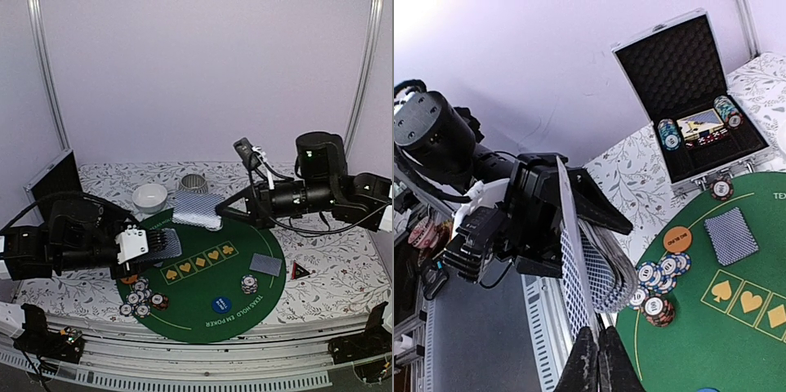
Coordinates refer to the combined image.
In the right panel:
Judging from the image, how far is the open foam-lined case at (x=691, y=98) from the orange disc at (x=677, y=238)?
13.3 in

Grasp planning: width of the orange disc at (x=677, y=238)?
1.9 in

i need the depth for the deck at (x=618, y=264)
6.9 in

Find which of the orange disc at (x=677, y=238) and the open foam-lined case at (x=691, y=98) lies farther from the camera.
the open foam-lined case

